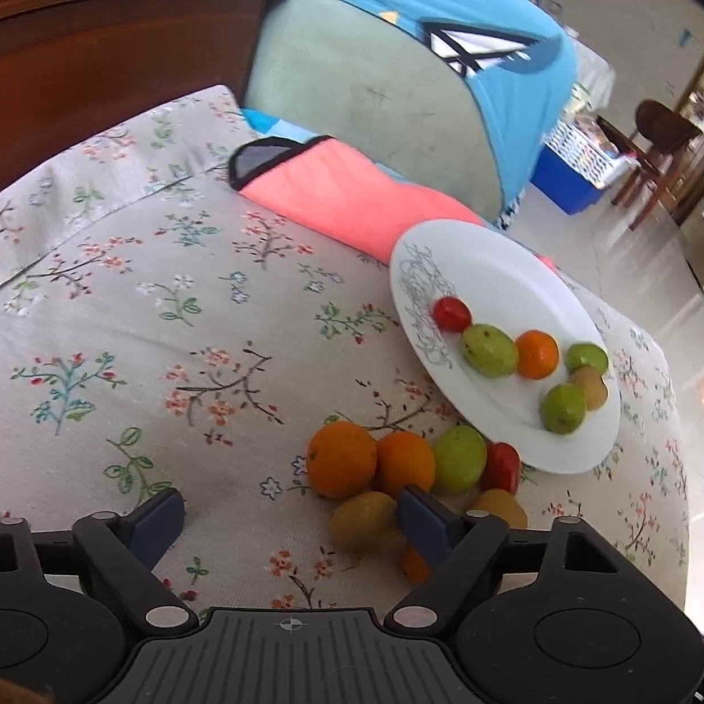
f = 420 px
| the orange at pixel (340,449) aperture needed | 1.1 inches. |
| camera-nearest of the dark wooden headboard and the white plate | The dark wooden headboard. |
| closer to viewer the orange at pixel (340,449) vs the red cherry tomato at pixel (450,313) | The orange. |
